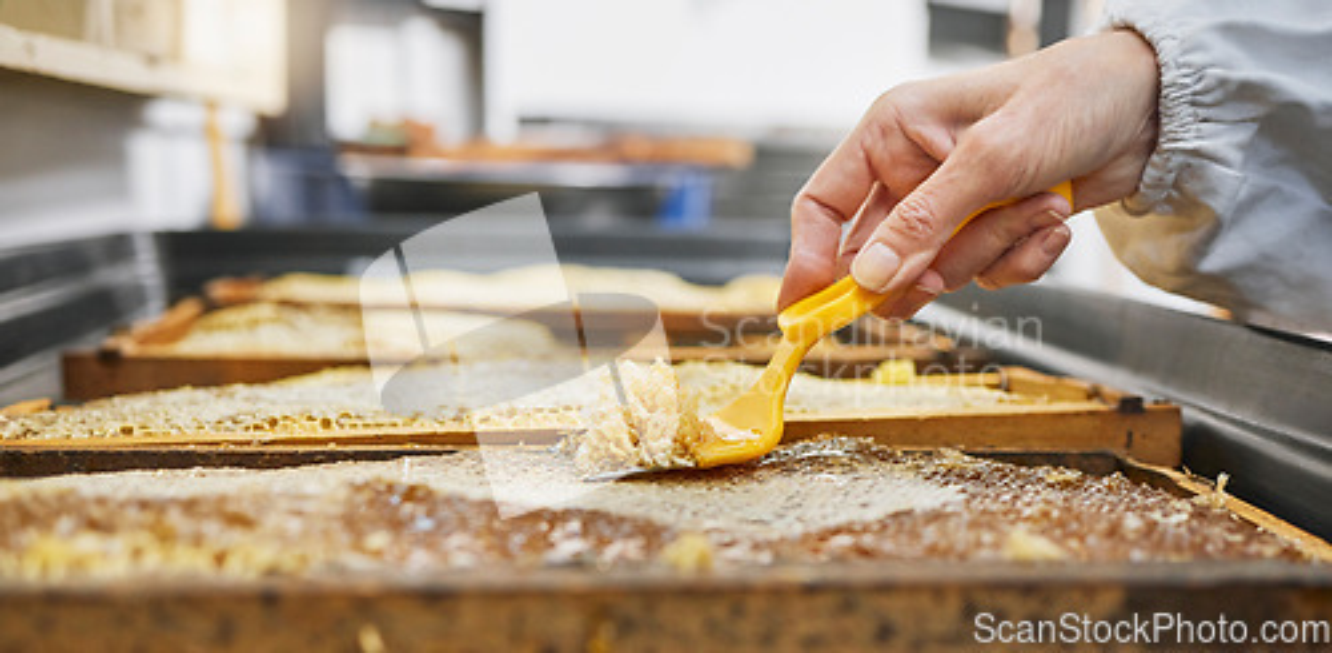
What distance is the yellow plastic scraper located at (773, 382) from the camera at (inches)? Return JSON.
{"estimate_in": 16.4}

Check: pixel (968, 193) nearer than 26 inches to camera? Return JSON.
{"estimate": true}

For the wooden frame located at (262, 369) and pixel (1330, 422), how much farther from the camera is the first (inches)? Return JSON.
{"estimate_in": 6.3}

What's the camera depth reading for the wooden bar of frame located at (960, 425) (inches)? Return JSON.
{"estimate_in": 17.2}

